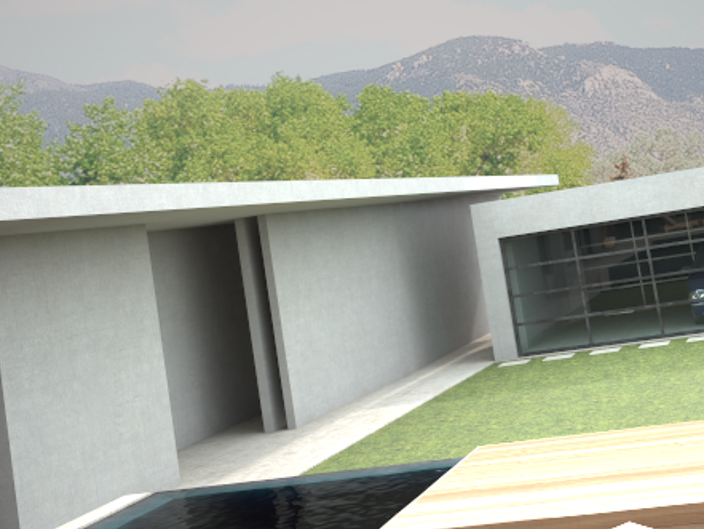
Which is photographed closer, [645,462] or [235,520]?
[645,462]

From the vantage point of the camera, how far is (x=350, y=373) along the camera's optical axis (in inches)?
883

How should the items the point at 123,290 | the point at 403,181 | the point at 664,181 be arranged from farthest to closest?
the point at 664,181, the point at 403,181, the point at 123,290

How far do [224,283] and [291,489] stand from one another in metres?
11.0

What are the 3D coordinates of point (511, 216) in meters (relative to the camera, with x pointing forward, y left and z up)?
(24.92, -2.82, 0.85)

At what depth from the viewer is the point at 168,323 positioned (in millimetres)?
19996

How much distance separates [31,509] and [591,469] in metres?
6.72

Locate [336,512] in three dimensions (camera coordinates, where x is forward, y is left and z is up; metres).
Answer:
(9.93, 0.10, -1.66)

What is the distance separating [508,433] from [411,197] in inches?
316

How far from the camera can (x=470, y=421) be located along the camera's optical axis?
17.9m

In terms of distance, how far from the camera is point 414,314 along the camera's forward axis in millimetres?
26226

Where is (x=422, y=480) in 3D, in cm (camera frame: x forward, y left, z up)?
(1059, -52, -155)

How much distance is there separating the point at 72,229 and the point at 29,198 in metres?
3.47

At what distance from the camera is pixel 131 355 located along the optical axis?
15721 millimetres

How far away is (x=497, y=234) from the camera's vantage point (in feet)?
82.1

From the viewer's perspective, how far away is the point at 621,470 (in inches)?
328

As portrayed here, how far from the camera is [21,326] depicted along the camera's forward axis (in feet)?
45.0

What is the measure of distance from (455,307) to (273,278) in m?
9.73

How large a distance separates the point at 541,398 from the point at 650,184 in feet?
21.5

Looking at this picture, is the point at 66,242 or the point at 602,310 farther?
the point at 602,310

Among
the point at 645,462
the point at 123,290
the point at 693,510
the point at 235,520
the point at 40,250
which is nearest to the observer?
the point at 693,510

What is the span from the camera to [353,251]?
2340 cm

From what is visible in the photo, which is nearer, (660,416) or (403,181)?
(660,416)
